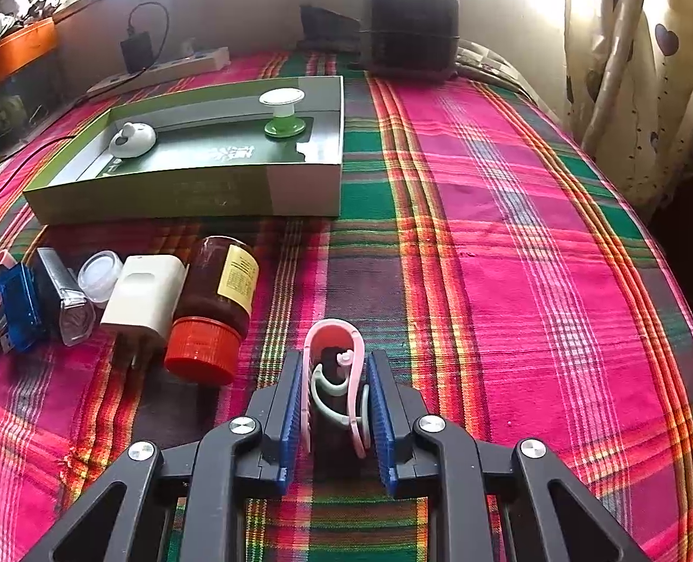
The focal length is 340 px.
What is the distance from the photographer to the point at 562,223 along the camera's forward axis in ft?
0.624

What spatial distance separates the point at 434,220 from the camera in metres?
0.184

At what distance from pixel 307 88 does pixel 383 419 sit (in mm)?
267

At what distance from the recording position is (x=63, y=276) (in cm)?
12.8

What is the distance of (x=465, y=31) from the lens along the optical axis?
17.13 inches

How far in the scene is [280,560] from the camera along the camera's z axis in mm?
82

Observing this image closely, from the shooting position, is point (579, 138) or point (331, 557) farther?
point (579, 138)

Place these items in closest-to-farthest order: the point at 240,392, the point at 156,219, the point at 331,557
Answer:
the point at 331,557
the point at 240,392
the point at 156,219

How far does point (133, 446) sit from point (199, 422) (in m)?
0.052

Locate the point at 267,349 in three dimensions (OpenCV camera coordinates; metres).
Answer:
(-0.033, 0.028, 0.135)

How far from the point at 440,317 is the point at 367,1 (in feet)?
1.195

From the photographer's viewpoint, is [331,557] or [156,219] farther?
[156,219]

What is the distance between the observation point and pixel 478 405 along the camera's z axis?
0.119m

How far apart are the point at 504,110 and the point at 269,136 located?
26.6cm

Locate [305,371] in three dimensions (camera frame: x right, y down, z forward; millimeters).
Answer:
(-14, 31, 113)

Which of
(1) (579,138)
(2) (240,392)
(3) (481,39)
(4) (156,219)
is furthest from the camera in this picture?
(3) (481,39)

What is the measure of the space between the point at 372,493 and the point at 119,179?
20.4cm

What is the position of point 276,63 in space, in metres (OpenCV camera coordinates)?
(-0.099, -0.318, 0.408)

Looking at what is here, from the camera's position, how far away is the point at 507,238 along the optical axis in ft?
0.586

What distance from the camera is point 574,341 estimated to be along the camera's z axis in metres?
0.136

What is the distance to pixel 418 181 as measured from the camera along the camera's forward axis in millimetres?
208

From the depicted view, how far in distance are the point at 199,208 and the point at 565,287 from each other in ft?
0.697

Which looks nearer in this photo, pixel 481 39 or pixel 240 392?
pixel 240 392
